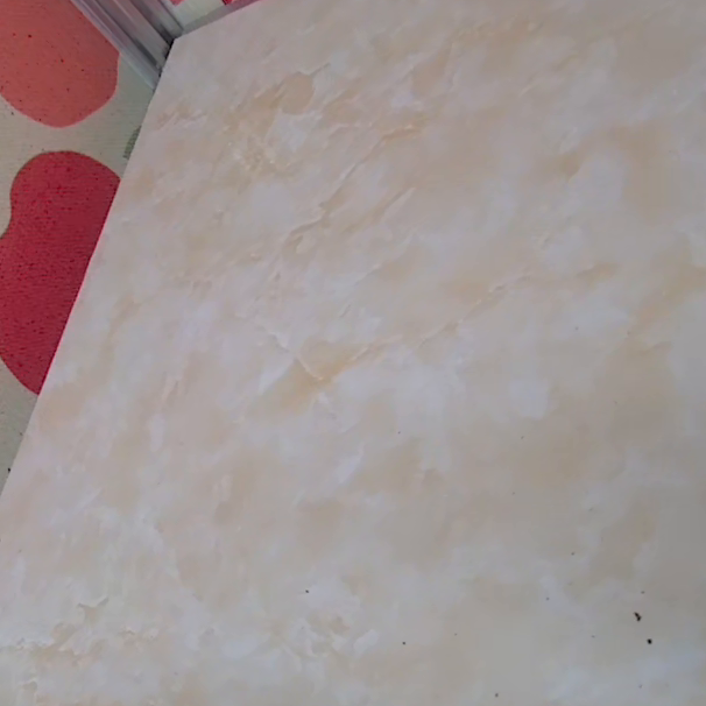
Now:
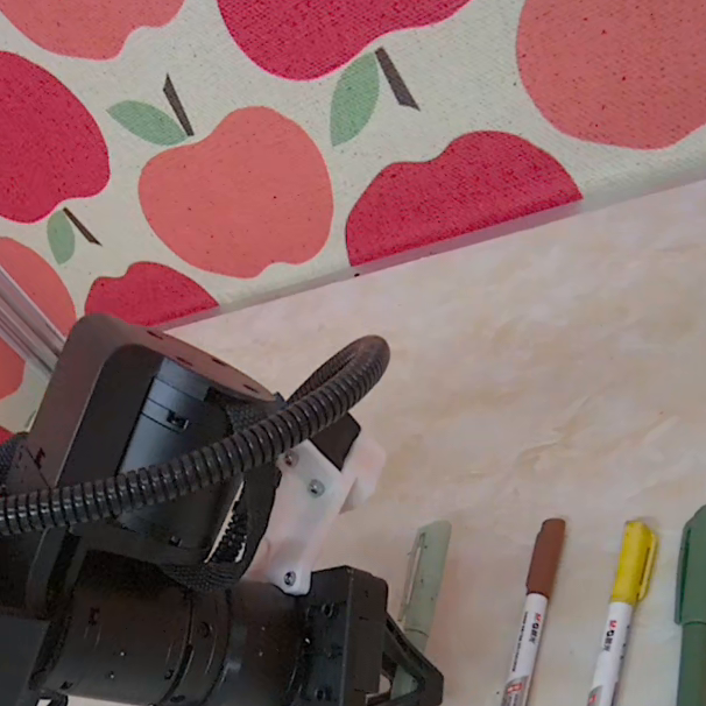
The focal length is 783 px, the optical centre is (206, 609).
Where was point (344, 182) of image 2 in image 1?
out of view
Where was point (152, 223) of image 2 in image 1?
out of view
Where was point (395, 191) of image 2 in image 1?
out of view
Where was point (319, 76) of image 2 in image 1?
out of view
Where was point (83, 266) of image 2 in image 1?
out of view
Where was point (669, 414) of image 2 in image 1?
out of view
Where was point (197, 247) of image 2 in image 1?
out of view
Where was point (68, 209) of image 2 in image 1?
out of view
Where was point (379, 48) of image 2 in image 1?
out of view
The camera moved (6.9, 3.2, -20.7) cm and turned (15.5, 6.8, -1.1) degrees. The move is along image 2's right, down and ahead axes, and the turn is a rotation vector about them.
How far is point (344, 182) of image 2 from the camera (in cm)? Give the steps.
Match in image 1: out of view, so can't triangulate
Depth by eye: about 61.0 cm
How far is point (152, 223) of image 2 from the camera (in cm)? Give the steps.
Match in image 1: out of view, so can't triangulate
Depth by eye: about 72.5 cm
